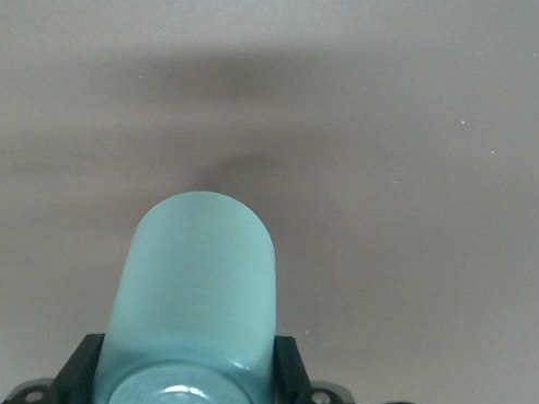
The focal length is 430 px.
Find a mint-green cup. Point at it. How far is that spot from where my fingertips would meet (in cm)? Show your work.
Where the fingertips would meet: pixel (192, 356), depth: about 16.4 cm
Mint-green cup: pixel (185, 392), depth: about 12.0 cm
Forward = object depth - fingertip depth = 12.0 - 16.4 = -4.4 cm
Right of the fingertips: about 0.1 cm
Down from the fingertips: about -0.5 cm
Total distance = sqrt(forward^2 + right^2 + down^2) = sqrt((-4.4)^2 + 0.1^2 + (-0.5)^2) = 4.4 cm
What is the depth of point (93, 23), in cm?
26.8
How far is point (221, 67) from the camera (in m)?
0.275
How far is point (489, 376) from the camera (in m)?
0.373
